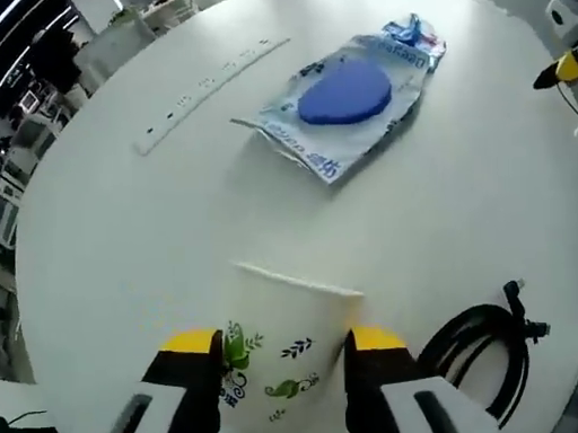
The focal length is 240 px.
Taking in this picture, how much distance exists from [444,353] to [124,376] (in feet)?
0.834

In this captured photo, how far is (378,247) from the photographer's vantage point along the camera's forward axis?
0.500ft

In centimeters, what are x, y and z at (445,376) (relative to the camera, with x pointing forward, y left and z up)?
(10.0, -10.0, -9.9)

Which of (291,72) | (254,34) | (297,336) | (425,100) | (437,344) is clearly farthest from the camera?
(254,34)

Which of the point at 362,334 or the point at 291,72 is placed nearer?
the point at 362,334

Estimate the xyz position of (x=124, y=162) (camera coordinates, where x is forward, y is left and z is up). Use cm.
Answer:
(25.3, 21.4, 7.3)

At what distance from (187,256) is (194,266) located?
0.45 inches

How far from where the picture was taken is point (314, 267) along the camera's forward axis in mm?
155

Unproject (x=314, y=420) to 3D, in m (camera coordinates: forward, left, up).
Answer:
(0.110, -0.017, -0.130)

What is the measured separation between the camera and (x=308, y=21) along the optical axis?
33.3cm

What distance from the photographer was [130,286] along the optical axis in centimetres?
17.6

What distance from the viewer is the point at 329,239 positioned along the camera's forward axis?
6.36 inches

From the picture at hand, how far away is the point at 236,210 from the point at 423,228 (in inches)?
5.61

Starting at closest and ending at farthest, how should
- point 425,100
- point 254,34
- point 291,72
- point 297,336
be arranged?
point 297,336 → point 425,100 → point 291,72 → point 254,34

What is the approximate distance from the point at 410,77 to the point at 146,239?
0.309 metres

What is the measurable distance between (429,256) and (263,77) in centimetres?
26.7

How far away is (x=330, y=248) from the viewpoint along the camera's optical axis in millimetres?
158

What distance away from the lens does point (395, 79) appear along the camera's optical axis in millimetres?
201

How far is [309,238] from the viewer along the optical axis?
164 mm

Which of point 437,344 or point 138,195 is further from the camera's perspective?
point 138,195

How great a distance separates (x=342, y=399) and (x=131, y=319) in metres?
0.182

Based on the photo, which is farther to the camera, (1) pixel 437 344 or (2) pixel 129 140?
(2) pixel 129 140

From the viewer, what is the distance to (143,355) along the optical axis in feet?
0.480
